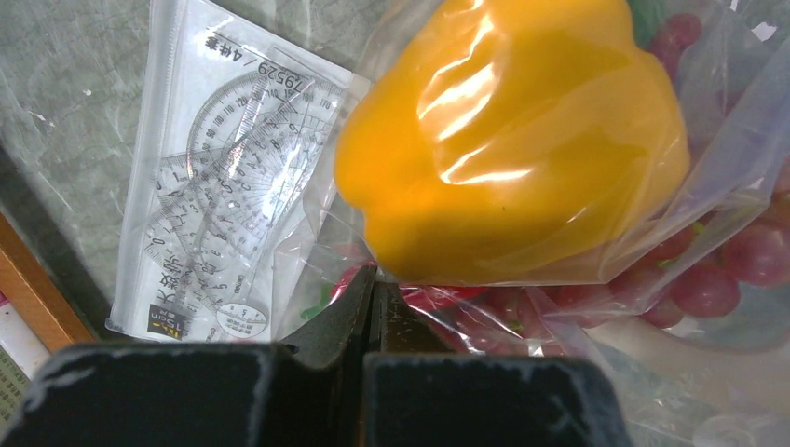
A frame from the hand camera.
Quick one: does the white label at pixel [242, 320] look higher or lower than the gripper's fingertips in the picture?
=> lower
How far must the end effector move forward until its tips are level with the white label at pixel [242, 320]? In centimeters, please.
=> about 1.0 centimeters
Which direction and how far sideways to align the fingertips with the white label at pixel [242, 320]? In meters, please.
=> left 0.071 meters
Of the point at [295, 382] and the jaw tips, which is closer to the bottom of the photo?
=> the point at [295, 382]
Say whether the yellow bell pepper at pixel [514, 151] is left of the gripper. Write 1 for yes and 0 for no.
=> 0
